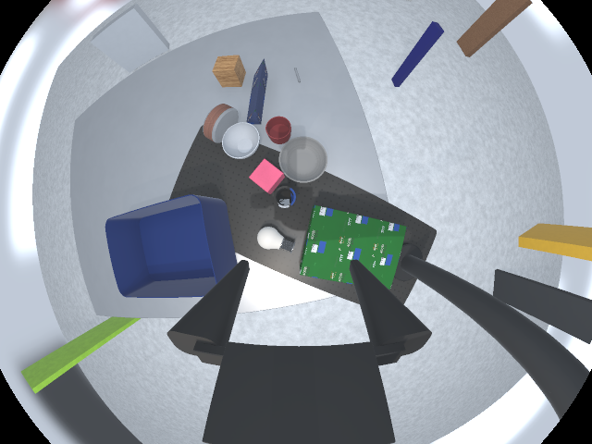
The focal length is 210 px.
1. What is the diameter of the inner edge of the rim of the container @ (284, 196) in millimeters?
35
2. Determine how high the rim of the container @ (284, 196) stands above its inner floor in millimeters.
35
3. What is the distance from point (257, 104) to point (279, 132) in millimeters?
81
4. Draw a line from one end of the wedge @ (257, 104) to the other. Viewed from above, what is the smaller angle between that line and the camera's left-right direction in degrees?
86
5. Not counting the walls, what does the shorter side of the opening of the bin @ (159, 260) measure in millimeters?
175
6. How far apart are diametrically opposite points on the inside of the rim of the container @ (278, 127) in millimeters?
49
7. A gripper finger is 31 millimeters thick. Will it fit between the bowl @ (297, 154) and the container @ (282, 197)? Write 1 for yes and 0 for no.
0
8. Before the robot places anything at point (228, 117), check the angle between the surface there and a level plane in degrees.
89
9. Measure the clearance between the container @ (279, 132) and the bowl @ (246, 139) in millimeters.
16
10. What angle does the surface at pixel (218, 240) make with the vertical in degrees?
0
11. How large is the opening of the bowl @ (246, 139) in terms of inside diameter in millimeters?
78
